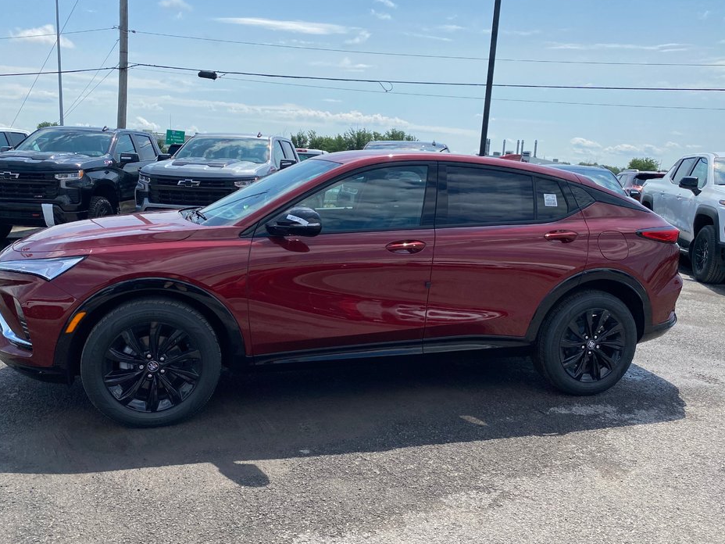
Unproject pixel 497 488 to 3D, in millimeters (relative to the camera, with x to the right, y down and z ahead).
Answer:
(707, 1134, 3717)

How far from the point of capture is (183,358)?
13.8 ft

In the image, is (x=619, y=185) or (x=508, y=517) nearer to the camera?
(x=508, y=517)

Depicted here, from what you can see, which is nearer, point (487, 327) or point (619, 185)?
point (487, 327)

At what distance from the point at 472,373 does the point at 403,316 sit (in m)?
1.28

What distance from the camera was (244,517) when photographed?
332 centimetres

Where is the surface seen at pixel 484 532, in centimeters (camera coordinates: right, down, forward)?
(57, 121, 327)

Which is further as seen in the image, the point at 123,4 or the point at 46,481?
the point at 123,4

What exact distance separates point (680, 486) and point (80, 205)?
31.0ft

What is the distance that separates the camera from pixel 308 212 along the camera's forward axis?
4.31m

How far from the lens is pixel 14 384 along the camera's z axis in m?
4.85

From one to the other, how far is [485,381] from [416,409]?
0.89 meters

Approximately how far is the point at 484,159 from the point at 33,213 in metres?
7.90

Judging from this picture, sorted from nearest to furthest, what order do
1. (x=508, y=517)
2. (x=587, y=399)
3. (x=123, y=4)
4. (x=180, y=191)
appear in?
(x=508, y=517), (x=587, y=399), (x=180, y=191), (x=123, y=4)

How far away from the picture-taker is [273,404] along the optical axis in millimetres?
4757

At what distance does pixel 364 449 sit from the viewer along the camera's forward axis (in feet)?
13.5

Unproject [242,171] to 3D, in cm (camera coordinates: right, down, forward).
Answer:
(-178, -149, 1051)

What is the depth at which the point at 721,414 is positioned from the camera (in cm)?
496

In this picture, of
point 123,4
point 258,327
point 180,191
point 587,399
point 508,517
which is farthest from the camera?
point 123,4

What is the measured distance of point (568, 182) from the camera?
5.14 meters

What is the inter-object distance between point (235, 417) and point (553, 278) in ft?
7.68

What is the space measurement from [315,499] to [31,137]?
10.8m

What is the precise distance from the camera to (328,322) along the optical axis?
4.46 metres
